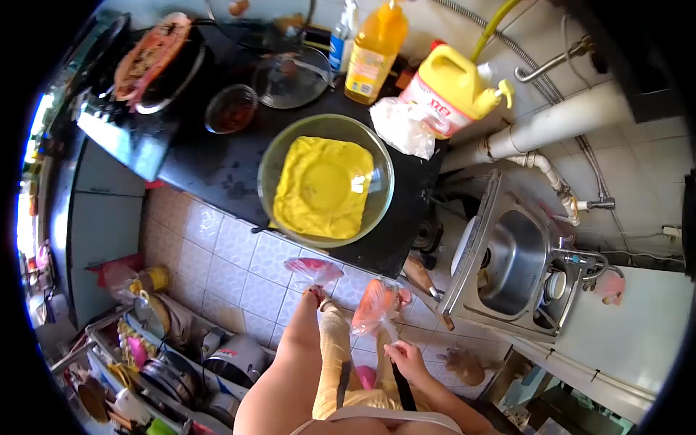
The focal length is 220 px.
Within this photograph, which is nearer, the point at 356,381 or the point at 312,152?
the point at 312,152

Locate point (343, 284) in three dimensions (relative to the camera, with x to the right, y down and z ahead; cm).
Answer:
(-9.3, 32.2, 119.6)

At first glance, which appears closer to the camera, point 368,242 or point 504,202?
point 368,242

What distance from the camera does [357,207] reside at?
0.450 metres

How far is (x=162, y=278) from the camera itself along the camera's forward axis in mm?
995

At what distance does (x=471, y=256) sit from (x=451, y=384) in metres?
1.543

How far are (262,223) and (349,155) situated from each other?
0.230m

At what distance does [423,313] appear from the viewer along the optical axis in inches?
51.70

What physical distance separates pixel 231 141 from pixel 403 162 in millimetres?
391

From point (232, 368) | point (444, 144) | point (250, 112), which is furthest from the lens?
point (232, 368)

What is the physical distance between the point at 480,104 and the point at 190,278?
1.544m

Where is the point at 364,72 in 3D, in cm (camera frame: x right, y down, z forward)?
(0.7, -27.6, 33.3)

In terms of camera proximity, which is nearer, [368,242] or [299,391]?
[299,391]

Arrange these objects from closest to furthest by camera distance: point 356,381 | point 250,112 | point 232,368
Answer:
point 250,112
point 356,381
point 232,368

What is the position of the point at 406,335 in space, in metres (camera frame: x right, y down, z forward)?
(0.286, 0.690, 1.270)

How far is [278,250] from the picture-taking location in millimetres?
1174

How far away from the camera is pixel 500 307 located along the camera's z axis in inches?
24.96

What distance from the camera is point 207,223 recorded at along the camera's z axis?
1.053 metres

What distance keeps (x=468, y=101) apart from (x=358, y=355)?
4.637 feet

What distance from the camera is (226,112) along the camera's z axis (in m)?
0.398

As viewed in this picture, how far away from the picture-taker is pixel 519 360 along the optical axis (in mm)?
1589

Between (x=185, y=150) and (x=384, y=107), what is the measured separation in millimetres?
478

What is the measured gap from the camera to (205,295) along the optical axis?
107.0cm
